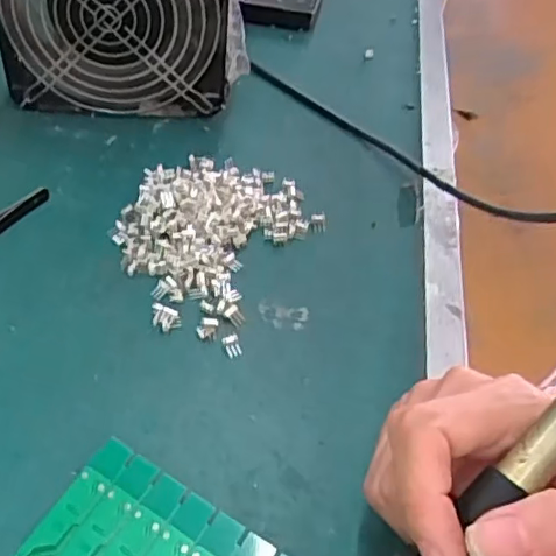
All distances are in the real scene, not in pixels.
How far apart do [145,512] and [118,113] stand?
28.6cm

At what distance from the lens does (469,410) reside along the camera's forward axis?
22.5cm

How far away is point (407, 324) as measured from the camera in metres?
0.366

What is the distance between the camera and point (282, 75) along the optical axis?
50.5cm

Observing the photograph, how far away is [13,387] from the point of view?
12.24 inches

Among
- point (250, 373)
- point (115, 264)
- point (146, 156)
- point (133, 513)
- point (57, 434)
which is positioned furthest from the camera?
point (146, 156)

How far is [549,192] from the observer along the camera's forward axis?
1.826m

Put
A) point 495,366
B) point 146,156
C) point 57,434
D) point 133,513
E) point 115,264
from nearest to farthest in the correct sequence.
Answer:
point 133,513 < point 57,434 < point 115,264 < point 146,156 < point 495,366

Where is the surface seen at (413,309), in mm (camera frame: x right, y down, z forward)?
(71, 17, 373)

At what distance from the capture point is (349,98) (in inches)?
19.44

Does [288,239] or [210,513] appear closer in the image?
[210,513]

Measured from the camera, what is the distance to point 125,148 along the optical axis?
17.20 inches

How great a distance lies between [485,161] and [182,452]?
1.659 m

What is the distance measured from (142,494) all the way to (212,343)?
90mm

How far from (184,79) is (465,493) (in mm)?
318

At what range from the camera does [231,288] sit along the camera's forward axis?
0.363 meters

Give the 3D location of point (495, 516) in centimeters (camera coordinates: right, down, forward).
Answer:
(6.4, 7.1, 21.2)

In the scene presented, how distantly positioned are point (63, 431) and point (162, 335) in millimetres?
69

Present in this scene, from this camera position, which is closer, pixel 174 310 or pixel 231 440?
pixel 231 440

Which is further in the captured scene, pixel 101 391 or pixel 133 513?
pixel 101 391

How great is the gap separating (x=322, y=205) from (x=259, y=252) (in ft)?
0.195

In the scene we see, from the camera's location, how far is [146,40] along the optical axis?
0.417m

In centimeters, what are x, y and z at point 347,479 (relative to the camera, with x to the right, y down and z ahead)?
(2.9, 8.7, 30.0)
